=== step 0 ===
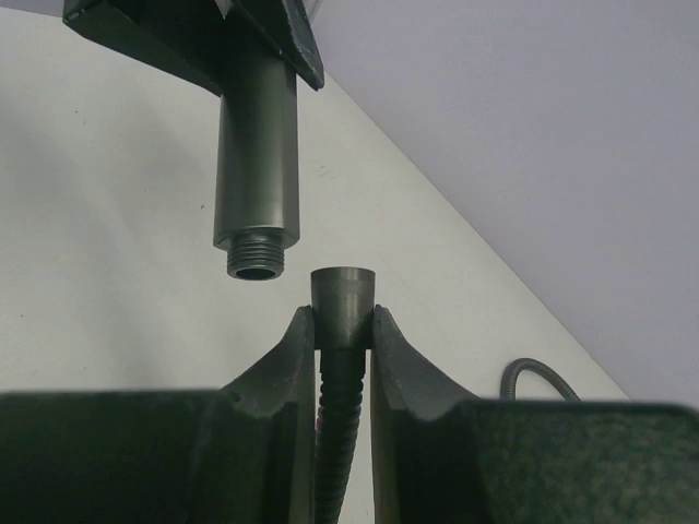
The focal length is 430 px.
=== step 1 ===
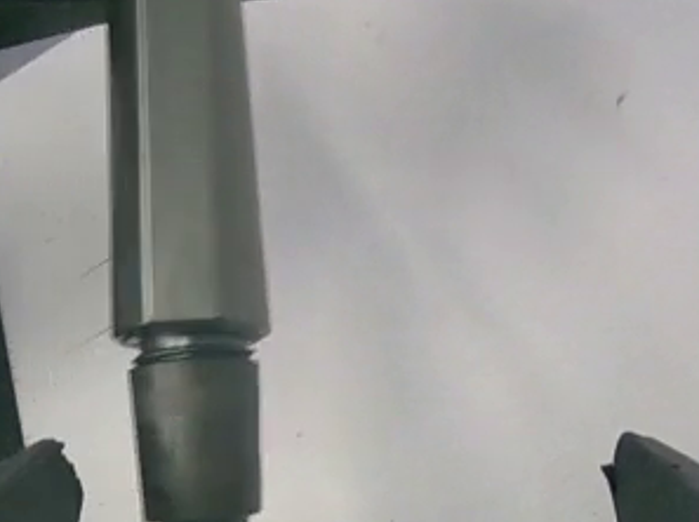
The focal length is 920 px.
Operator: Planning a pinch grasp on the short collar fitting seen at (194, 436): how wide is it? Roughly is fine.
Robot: The short collar fitting seen at (194, 436): about 2 cm.
